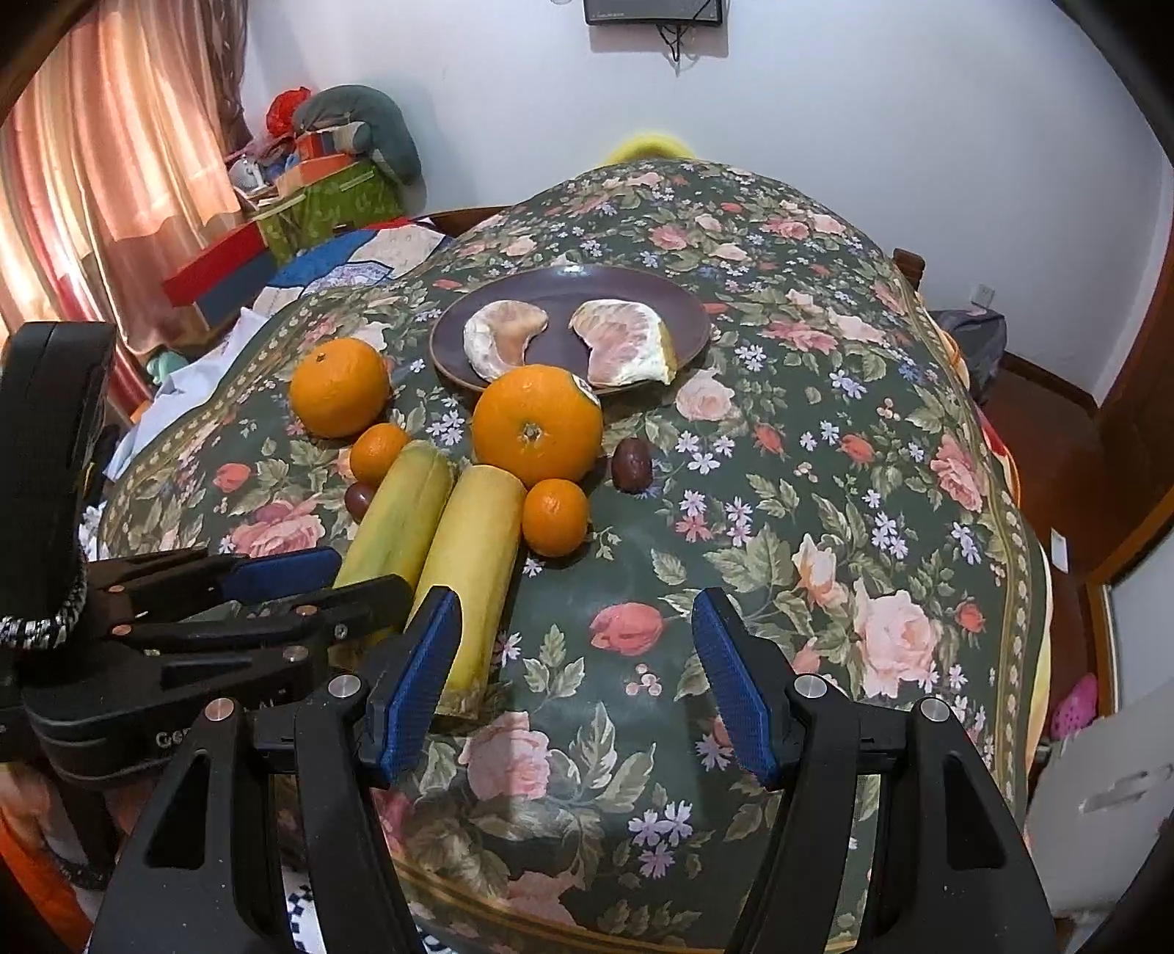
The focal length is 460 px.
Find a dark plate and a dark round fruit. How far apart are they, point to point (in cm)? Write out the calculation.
Dark plate: pixel (560, 289), depth ≈ 35.1 cm
Dark round fruit: pixel (633, 455), depth ≈ 21.5 cm
Gap across the image ≈ 15.3 cm
Depth gap = 35.1 − 21.5 = 13.6 cm
Total distance = √(gap across the image² + depth gap²) = √(15.3² + 13.6²) = 20.5 cm
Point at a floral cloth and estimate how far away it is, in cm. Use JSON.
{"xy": [829, 481], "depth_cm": 21.9}
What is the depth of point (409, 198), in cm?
149.3
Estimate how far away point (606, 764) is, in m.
0.137
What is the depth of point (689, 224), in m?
0.454
